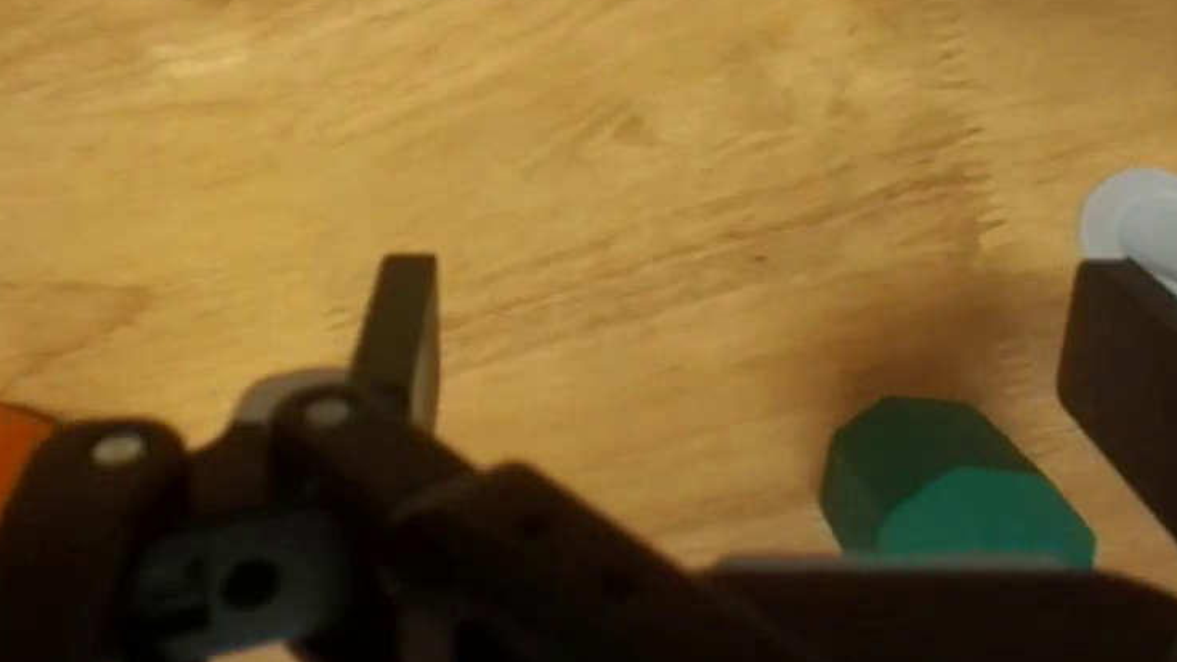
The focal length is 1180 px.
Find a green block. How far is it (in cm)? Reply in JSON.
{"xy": [980, 510], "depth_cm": 20.0}
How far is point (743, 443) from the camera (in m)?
0.239
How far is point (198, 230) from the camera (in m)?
0.237
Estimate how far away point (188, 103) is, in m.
0.235
